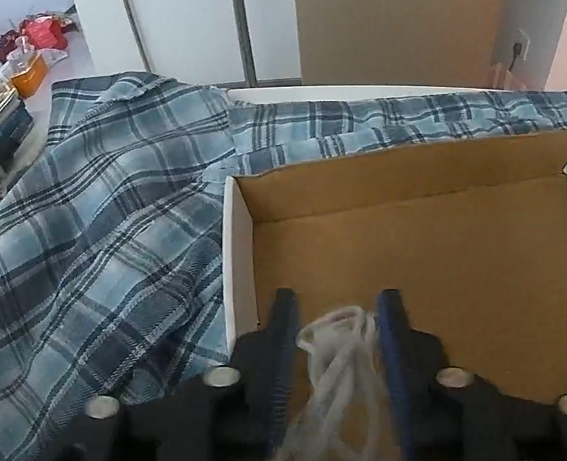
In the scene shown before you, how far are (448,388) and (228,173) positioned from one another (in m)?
0.218

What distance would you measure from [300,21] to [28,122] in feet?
2.359

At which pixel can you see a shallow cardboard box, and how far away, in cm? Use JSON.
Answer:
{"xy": [443, 227], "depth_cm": 22.3}

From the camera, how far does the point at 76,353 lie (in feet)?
0.564

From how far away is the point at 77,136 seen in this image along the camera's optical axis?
251 mm

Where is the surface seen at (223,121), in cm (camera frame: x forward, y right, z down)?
(30.8, -4.9, -8.5)

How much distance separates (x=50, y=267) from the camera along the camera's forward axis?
8.22 inches

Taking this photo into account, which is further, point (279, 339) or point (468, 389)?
point (279, 339)

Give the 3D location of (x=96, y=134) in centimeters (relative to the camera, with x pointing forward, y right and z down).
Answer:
(26.2, -13.7, -6.6)

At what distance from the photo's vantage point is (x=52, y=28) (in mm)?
2160

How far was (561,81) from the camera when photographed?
3.236ft

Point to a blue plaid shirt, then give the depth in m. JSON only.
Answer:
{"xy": [78, 227], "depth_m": 0.230}

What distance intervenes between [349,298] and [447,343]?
0.180ft

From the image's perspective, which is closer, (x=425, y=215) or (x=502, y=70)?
(x=425, y=215)

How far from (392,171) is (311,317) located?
9.4 centimetres

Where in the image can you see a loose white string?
(339, 384)

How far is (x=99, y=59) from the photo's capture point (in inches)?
59.50

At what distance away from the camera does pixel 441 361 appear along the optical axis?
85mm

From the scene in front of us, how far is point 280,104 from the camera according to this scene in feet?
0.997

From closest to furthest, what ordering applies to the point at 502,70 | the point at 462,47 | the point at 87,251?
the point at 87,251 → the point at 462,47 → the point at 502,70
